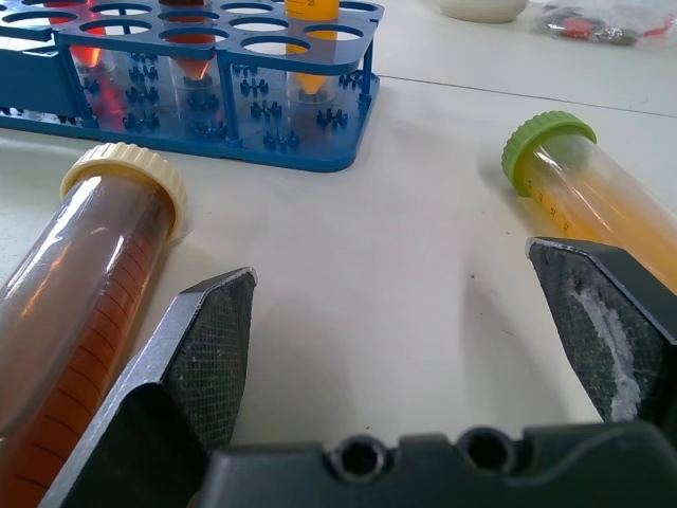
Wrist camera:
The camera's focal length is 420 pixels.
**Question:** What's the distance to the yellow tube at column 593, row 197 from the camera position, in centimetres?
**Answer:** 13.8 cm

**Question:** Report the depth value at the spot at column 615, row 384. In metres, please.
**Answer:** 0.070 m

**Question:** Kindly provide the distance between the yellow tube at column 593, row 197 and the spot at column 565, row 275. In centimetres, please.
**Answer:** 7.0 cm

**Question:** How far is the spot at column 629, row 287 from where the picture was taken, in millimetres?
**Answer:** 67 mm

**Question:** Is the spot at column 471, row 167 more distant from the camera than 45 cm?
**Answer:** No

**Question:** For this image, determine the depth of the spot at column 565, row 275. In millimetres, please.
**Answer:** 85 mm

